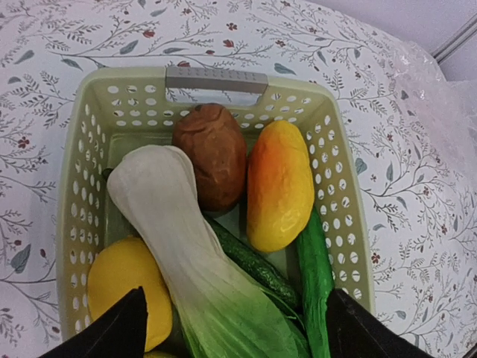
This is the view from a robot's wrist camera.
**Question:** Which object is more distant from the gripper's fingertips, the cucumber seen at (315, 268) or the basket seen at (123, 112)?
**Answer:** basket

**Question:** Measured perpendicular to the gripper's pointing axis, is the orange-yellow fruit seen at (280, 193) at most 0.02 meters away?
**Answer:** no

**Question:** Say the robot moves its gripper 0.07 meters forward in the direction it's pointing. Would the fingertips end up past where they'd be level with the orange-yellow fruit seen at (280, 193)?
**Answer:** no

